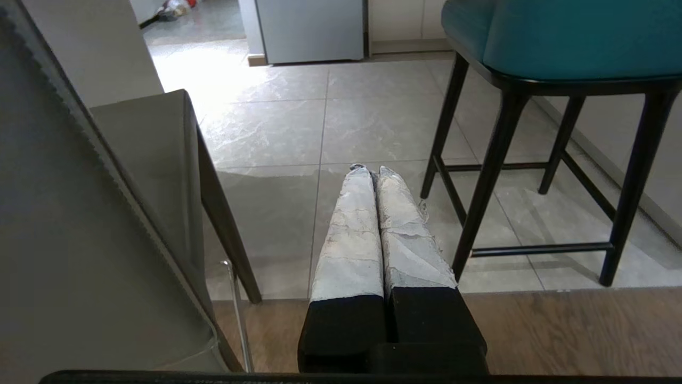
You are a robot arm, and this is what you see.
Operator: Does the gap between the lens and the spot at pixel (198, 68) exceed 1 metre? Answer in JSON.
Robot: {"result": true}
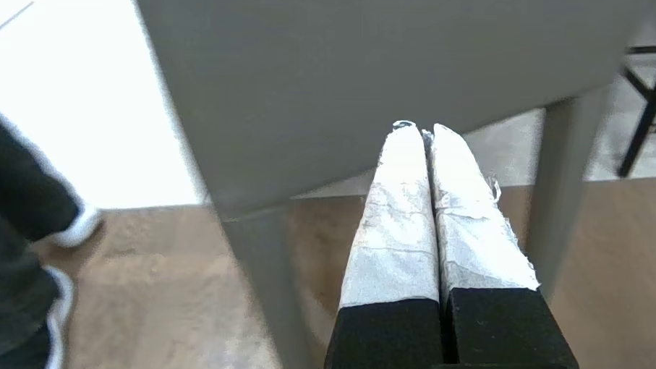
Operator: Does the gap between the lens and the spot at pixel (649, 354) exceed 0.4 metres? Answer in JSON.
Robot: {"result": true}
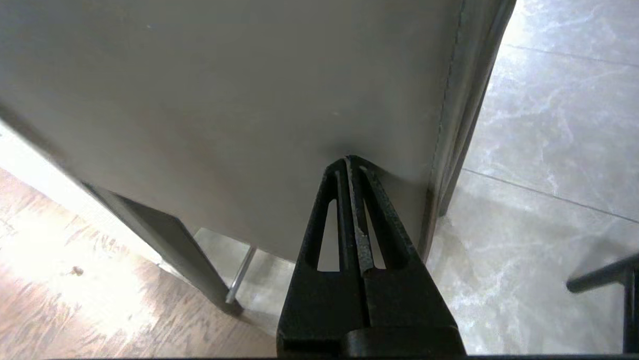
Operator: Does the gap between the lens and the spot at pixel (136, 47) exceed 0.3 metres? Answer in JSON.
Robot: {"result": false}
